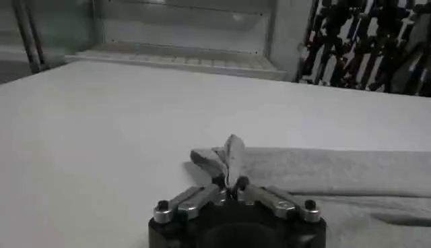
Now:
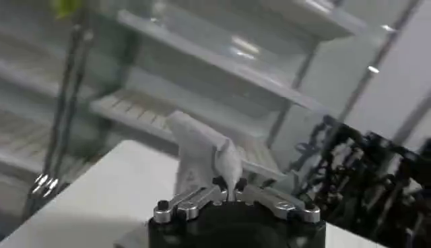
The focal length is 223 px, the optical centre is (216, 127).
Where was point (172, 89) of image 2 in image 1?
[149, 29]
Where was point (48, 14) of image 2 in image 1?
out of view
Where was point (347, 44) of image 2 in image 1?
out of view
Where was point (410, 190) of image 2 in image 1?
out of view
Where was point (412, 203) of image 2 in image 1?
out of view
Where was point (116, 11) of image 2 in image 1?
out of view
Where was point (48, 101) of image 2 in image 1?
hidden
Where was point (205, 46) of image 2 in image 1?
out of view
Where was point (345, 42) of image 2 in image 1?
out of view
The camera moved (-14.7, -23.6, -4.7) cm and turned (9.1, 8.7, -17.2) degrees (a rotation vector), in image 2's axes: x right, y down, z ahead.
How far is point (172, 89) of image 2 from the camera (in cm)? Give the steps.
Match in image 1: (149, 29)
Lens distortion: small
With the camera's turn undone = (149, 29) rotated by (-9.1, -8.7, 17.2) degrees = (143, 45)
Parallax in y = 45 − 89 = -44 px
Pixels from centre = 45 − 127 = -82 px
Depth = (focal length × move down − pixels from centre × move ahead) / parallax = (223 × (-23.6) − (-82) × (-4.7)) / (-44) = (-5262.8 − 385.4) / (-44) = -5648.2 / (-44) = 128.4 cm
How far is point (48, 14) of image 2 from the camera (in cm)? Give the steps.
Match in image 1: out of view, so can't triangulate
Depth ≈ 112.6 cm
